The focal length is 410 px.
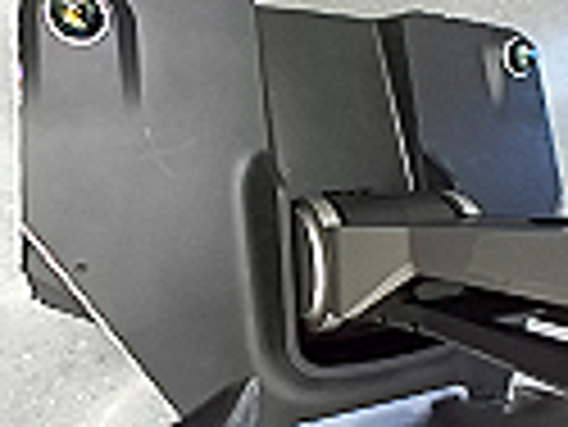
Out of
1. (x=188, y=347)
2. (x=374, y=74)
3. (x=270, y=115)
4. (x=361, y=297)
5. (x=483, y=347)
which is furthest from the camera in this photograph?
(x=374, y=74)

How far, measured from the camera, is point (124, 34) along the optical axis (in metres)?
0.41

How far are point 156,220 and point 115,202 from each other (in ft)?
0.13

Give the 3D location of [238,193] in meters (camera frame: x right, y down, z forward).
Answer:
(-0.044, -0.020, 0.412)

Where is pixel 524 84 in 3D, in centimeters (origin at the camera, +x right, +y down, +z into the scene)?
(34.2, -18.4, 56.2)

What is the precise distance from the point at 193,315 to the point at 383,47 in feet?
1.36

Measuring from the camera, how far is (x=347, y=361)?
1.328 feet

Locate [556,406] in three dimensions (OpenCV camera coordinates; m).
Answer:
(0.057, 0.041, 0.082)

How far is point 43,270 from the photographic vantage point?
1.240 ft

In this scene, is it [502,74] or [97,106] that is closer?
[97,106]

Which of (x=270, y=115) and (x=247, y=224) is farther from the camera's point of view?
(x=270, y=115)

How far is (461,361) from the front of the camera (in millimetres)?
466

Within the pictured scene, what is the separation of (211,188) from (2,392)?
50.3cm

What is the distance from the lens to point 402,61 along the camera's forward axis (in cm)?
51.8

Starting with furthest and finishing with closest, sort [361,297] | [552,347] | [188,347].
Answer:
[188,347]
[361,297]
[552,347]

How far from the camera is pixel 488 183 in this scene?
521mm

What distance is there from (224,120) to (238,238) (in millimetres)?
122

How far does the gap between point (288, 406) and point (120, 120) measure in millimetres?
315

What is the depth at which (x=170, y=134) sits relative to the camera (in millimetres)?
409

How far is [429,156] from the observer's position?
1.634 feet

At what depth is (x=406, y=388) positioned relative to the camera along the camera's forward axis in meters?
0.44

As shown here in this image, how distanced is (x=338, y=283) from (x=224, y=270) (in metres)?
0.12
